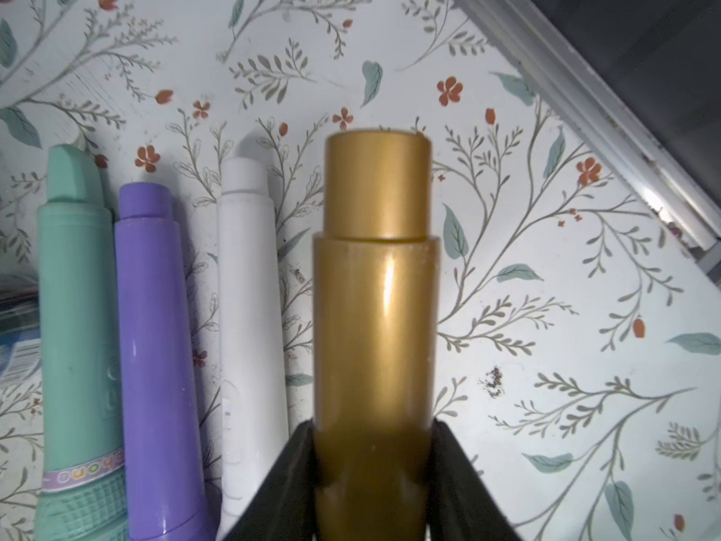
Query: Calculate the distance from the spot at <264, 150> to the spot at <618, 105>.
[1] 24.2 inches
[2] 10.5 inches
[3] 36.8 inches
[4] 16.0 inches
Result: [2]
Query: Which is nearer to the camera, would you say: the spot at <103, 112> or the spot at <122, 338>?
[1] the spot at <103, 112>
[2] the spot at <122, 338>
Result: [2]
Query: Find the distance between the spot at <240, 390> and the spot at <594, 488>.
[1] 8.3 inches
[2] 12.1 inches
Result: [1]
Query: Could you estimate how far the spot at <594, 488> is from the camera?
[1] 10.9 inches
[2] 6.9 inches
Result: [2]
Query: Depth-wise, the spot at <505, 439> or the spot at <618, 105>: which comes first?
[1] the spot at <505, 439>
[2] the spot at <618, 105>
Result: [1]
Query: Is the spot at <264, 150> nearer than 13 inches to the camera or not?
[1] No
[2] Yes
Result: [2]
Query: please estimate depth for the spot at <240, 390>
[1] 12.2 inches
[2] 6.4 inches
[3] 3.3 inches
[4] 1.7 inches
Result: [2]
